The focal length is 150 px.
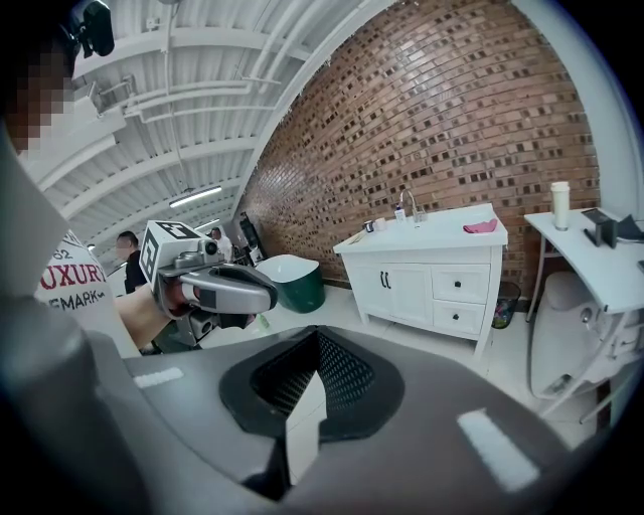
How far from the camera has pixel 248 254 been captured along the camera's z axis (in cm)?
405.1

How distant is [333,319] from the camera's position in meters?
1.58

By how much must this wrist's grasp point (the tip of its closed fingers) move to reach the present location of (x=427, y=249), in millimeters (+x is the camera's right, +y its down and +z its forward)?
(591, -64, 635)

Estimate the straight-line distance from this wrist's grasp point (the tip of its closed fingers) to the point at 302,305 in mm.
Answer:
1882

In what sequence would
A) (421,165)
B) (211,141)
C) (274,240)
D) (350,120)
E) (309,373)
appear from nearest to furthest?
(309,373), (421,165), (350,120), (211,141), (274,240)

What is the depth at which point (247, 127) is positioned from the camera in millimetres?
2335

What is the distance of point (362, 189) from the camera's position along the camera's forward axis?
1.58 m

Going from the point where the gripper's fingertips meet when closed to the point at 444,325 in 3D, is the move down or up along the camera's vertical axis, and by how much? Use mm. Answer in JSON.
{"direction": "down", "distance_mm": 417}

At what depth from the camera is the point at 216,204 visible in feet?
14.25

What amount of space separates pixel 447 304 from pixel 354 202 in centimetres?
138.5

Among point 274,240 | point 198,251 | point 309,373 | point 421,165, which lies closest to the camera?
point 309,373

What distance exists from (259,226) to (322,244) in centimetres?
255.5

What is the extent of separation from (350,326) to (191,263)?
4.864 ft

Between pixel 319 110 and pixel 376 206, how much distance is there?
1.50 m

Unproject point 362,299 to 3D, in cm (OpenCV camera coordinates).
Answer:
(36.1, 41.3, 126.8)

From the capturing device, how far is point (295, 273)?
214.8 cm

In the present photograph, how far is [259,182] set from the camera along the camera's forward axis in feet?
10.89

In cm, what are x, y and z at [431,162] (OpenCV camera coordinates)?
(93.2, -76.0, 101.5)

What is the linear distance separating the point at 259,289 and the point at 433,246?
2.759 ft

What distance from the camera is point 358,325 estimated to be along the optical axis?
4.430ft

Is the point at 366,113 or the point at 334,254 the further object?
the point at 334,254

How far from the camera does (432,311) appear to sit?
0.81 meters

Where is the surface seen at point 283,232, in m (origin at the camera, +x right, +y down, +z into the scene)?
(-0.814, -0.410, 3.195)

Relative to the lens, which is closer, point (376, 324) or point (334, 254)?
point (376, 324)

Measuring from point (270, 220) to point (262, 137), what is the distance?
186.5cm

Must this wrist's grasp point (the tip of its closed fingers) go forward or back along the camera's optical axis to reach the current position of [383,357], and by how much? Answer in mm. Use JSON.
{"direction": "back", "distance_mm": 49}

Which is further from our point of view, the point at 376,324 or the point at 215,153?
the point at 215,153
